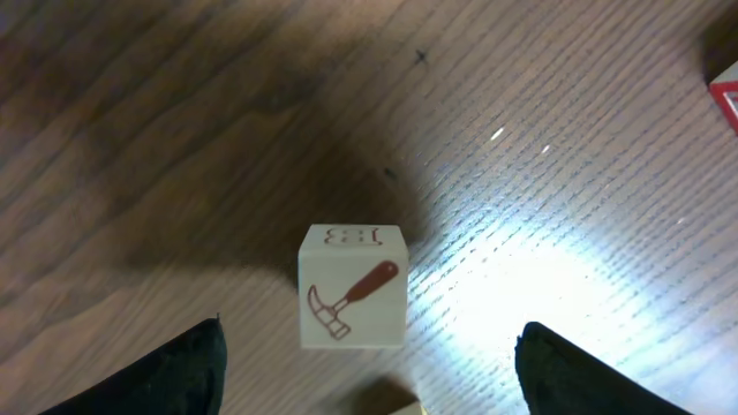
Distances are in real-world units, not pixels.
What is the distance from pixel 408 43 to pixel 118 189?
4.28 inches

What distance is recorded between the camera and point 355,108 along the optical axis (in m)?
0.123

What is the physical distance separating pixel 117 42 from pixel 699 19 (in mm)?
186

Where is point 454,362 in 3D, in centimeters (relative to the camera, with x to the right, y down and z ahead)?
(3.2, 5.9, 14.4)

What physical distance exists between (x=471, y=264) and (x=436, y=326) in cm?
2.7

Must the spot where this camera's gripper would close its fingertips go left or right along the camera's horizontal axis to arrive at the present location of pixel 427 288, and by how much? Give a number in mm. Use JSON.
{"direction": "right", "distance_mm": 21}

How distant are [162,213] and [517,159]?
0.405ft

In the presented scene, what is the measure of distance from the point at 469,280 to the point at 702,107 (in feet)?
0.323

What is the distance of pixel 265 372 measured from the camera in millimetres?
142

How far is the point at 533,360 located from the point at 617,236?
75 mm

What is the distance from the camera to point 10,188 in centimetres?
12.5

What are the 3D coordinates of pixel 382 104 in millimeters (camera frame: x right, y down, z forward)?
(4, -34, 123)

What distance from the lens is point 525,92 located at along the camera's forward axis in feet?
0.405

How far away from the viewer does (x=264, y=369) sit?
0.142 meters

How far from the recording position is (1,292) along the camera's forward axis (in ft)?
0.436

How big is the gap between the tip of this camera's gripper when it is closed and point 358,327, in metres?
0.010

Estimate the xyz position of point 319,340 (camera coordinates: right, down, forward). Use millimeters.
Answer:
(-15, 37, 106)

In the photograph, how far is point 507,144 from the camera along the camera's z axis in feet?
0.416

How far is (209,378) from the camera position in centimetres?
8.7

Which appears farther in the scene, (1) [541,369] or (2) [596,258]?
(2) [596,258]

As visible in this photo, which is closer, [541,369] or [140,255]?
[541,369]

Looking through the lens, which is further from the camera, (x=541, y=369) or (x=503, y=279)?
(x=503, y=279)

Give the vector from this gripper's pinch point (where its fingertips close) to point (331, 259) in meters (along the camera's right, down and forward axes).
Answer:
(-0.010, -0.020, 0.006)

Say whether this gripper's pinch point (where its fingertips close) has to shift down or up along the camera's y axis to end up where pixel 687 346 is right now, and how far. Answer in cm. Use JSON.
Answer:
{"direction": "down", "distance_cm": 2.0}

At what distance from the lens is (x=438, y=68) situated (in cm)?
12.1
